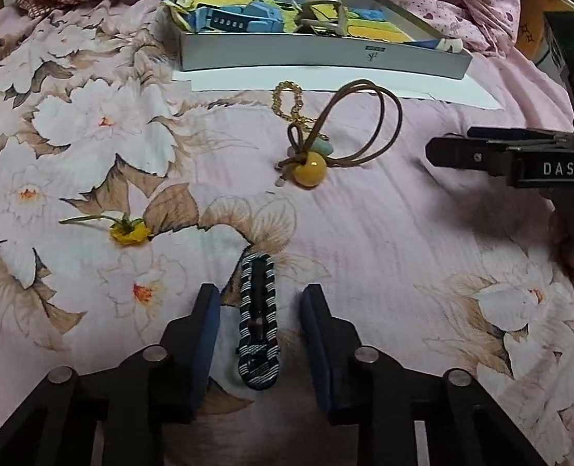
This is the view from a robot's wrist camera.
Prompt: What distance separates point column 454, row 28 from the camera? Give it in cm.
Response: The camera is 42.5 centimetres from point column 454, row 28.

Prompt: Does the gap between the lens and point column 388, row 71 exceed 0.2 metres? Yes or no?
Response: Yes.

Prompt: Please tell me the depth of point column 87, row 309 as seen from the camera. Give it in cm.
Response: About 10.2 centimetres from the camera.

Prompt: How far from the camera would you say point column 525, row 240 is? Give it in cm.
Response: Maybe 17.4 centimetres.

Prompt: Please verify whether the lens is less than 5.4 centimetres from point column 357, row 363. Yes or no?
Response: No.

